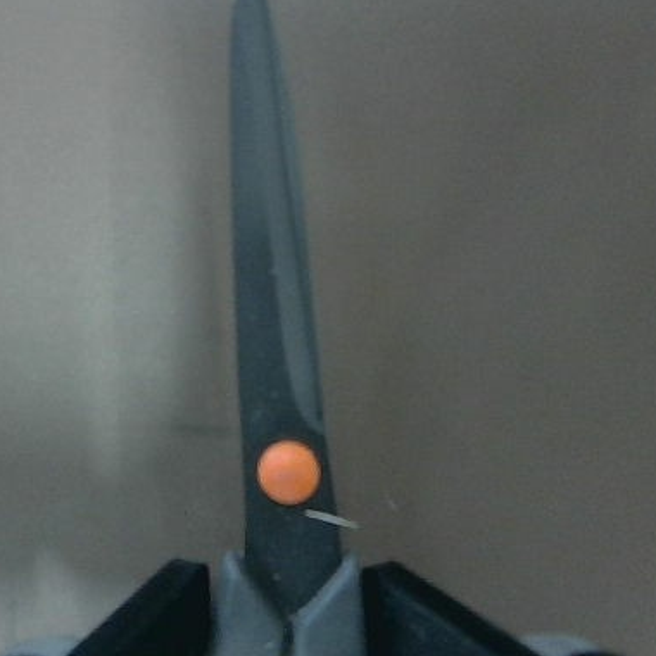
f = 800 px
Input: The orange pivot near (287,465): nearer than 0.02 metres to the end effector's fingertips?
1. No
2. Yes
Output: 1
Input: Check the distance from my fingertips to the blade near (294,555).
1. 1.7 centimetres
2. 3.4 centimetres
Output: 2
